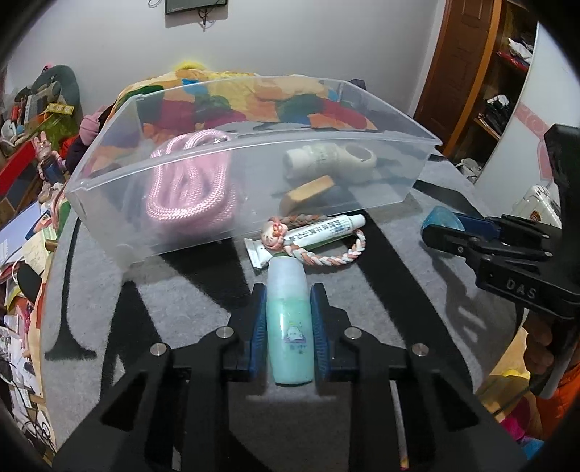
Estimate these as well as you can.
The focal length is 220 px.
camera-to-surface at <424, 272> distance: 14.6 cm
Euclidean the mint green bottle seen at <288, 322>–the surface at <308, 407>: 4.9 cm
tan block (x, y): <307, 188>
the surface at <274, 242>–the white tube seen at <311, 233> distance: 2.5 cm
